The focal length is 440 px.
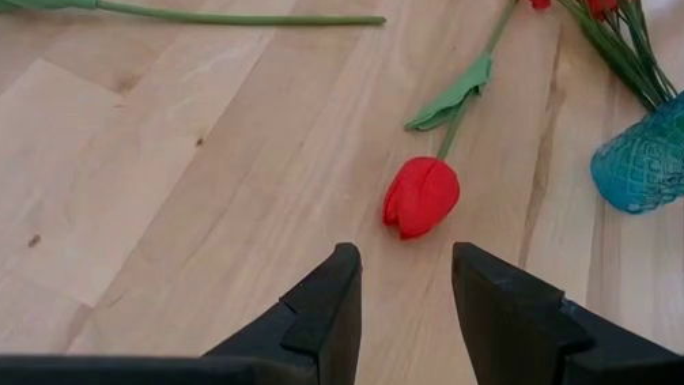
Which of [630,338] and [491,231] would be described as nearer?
[630,338]

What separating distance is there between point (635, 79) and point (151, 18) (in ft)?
1.15

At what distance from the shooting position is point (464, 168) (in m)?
0.27

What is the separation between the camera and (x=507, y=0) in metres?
0.35

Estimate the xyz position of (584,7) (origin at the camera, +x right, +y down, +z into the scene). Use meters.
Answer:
(0.202, -0.154, 0.354)

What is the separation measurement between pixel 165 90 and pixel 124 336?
0.13 meters

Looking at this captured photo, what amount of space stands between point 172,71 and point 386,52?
0.14 meters

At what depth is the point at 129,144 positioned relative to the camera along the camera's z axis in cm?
22.8

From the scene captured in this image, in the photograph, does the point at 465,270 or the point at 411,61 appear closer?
the point at 465,270

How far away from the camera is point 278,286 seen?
216 mm

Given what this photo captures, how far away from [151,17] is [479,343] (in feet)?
0.85

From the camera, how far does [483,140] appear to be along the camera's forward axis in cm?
28.4

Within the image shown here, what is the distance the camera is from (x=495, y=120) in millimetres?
294

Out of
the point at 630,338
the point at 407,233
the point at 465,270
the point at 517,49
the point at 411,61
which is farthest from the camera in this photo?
the point at 517,49

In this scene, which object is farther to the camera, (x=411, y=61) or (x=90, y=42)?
(x=411, y=61)

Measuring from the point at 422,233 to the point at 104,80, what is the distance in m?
0.19

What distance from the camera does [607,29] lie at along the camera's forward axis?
0.34 metres

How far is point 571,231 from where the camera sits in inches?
10.66

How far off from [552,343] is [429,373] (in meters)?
0.17

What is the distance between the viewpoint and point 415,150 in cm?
26.8

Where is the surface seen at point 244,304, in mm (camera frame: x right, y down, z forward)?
(-46, 52, 209)

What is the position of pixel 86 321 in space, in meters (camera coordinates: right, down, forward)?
(-0.108, 0.055, 0.192)

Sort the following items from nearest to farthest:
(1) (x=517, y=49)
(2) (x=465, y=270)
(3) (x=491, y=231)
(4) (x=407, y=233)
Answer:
(2) (x=465, y=270) < (4) (x=407, y=233) < (3) (x=491, y=231) < (1) (x=517, y=49)
